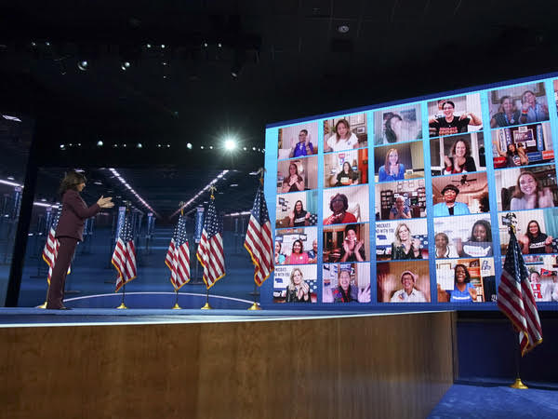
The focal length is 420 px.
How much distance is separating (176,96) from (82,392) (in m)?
7.26

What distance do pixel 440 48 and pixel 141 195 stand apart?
20.2 ft

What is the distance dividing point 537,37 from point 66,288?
8.95m

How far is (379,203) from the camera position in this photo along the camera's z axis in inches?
235

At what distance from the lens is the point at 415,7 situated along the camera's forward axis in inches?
203

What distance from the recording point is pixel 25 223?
7723 millimetres

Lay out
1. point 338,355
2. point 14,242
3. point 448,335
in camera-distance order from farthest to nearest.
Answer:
point 14,242
point 448,335
point 338,355

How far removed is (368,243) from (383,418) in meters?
4.06

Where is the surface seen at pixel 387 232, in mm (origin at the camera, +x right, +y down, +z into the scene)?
(1525, 321, 5848)

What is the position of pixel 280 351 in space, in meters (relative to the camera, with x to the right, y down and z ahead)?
(0.00, 0.41, 1.20)

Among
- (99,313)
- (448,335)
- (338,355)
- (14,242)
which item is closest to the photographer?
(338,355)

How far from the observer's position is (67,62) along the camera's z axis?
6680 millimetres

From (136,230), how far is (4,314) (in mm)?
6294

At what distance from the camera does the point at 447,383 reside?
4.34 meters

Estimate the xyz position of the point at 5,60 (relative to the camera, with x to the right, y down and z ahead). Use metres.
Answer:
(-4.36, -2.36, 6.61)

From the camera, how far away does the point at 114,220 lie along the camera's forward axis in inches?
343

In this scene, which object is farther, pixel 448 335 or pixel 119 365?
pixel 448 335

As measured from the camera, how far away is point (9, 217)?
23.6 feet

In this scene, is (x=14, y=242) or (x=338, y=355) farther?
(x=14, y=242)

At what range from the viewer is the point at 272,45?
19.6ft

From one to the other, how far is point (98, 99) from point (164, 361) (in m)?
7.86

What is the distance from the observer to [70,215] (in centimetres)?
333

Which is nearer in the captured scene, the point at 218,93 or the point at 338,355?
the point at 338,355
